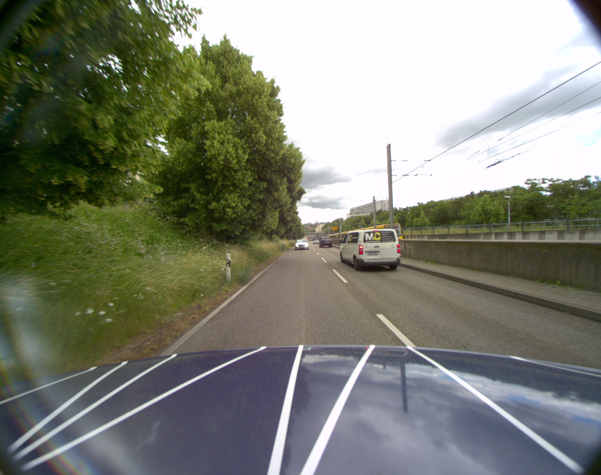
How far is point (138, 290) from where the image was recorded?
4690mm

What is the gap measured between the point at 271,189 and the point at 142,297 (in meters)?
9.57

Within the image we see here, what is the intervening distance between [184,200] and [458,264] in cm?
1457

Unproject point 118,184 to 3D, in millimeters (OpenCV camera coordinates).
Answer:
(-2791, -840, 3213)

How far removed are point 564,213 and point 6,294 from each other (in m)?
63.5

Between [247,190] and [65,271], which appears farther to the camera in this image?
[247,190]

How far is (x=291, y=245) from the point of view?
42.0 metres

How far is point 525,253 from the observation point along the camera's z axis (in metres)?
5.69

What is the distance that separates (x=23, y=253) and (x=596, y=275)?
468 inches

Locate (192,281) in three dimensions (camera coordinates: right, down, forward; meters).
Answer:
(-2.94, 1.12, 5.69)

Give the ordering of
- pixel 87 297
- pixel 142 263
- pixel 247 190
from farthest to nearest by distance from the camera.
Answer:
1. pixel 247 190
2. pixel 142 263
3. pixel 87 297

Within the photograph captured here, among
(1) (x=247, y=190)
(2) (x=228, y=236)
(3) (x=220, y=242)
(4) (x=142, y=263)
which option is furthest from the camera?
(2) (x=228, y=236)

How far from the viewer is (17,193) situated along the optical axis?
10.1 ft

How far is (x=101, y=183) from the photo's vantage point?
302 cm

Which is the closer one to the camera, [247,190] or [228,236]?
[247,190]

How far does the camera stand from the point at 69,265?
466 centimetres

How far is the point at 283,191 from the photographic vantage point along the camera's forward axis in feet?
41.6

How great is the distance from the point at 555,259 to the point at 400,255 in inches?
144

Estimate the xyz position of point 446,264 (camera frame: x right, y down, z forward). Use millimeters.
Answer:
(6041, 1048, 8807)

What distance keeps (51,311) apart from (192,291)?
258cm

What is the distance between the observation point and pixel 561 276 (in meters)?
4.95

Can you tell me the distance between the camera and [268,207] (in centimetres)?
1299

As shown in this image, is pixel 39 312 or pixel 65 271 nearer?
pixel 39 312
